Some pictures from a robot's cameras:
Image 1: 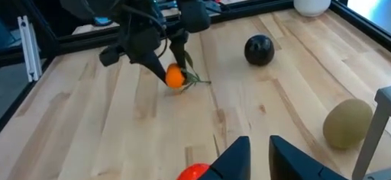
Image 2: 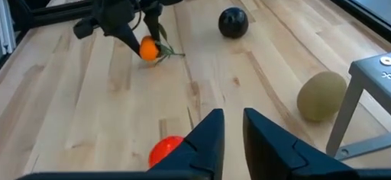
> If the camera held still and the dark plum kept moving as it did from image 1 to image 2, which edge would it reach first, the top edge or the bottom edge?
the top edge
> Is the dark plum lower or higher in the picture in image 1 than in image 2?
lower
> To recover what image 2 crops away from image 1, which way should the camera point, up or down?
up
